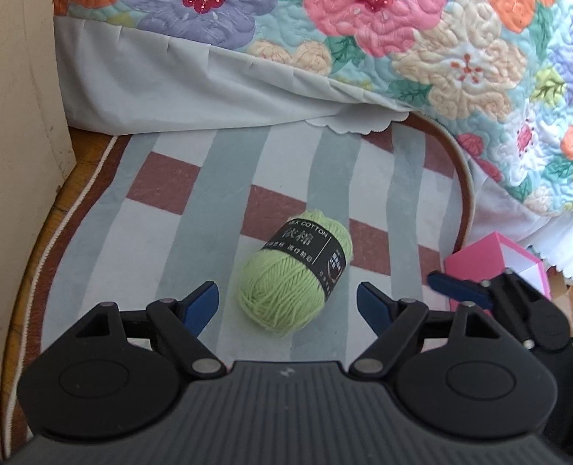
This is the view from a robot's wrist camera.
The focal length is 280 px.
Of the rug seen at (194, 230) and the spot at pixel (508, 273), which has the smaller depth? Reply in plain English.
When the rug seen at (194, 230) and the spot at pixel (508, 273) are compared by distance to the camera, the closer is the spot at pixel (508, 273).

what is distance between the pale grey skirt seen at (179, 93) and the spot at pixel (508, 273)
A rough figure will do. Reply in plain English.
The segment joining the pale grey skirt seen at (179, 93) and the spot at pixel (508, 273) has a length of 38 cm.

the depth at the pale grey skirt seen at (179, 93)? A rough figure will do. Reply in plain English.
The estimated depth of the pale grey skirt seen at (179, 93) from the camera is 27 cm.

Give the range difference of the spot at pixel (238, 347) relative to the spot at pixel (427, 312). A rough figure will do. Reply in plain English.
Along the depth axis, the spot at pixel (238, 347) lies beyond the spot at pixel (427, 312) by 15 cm.

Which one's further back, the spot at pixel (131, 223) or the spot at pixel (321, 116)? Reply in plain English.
Of the spot at pixel (131, 223) and the spot at pixel (321, 116), the camera is farther from the spot at pixel (321, 116).

